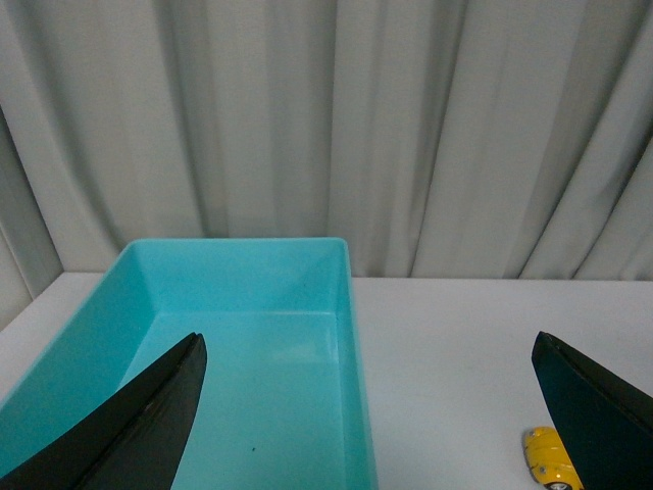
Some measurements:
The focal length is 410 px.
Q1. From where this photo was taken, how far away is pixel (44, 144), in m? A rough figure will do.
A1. ~0.45 m

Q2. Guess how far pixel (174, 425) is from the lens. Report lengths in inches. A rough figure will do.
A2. ~3 in

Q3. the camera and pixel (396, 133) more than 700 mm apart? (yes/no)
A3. no

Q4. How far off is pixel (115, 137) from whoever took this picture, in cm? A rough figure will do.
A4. ~46 cm

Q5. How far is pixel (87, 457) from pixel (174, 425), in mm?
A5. ~23 mm

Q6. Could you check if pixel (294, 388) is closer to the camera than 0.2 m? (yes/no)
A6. no

